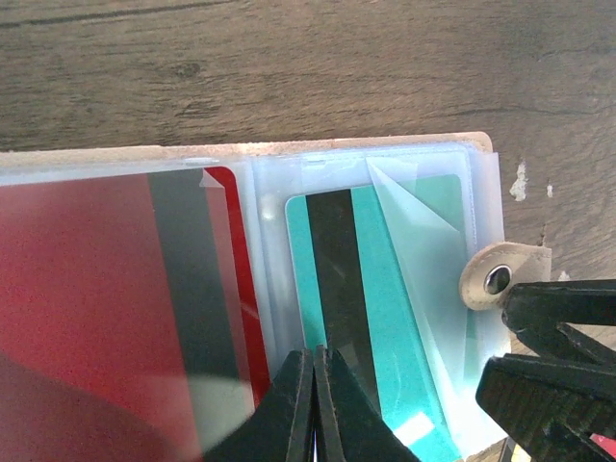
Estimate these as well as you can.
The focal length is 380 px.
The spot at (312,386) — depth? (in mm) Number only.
78
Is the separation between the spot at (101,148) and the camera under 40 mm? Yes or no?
No
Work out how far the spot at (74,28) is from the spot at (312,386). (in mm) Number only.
90
